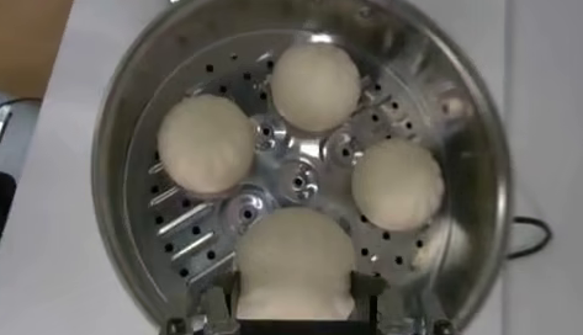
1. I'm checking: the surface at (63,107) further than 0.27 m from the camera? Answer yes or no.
Yes.
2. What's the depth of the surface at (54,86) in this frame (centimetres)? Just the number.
47.3
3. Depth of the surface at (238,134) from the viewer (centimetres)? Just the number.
30.5
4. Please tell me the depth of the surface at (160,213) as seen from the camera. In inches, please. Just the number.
12.4
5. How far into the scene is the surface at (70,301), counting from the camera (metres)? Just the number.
0.414
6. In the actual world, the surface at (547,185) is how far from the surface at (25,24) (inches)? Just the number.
57.3
